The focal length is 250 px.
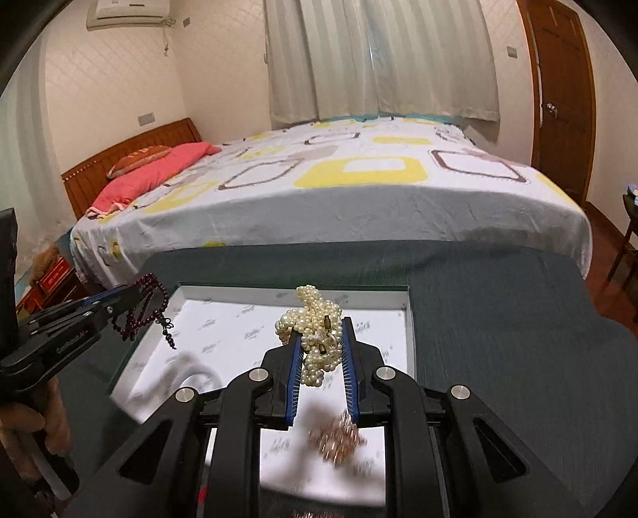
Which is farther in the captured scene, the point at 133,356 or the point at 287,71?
the point at 287,71

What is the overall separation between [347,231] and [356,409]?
0.37 meters

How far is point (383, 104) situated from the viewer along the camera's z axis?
1.35 m

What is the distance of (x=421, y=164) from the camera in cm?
45.4

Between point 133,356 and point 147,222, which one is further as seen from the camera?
point 147,222

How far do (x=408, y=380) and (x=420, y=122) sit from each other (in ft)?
4.91

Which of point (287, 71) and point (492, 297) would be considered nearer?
point (492, 297)

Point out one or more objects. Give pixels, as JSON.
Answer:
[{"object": "wooden door", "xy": [562, 99]}, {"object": "tray", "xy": [408, 330]}]

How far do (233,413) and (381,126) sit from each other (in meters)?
1.34

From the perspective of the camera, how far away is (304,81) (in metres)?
1.36

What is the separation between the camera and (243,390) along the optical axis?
67 mm

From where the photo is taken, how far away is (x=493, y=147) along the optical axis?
132.7cm

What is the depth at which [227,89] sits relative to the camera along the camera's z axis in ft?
4.96

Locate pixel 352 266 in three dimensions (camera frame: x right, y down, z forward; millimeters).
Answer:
(45, -1, 360)

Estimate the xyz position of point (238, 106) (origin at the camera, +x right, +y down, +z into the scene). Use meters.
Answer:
(-0.686, -1.315, 1.606)

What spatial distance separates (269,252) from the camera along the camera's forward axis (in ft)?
1.42

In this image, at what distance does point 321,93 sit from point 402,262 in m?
1.57

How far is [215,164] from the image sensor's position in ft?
3.23
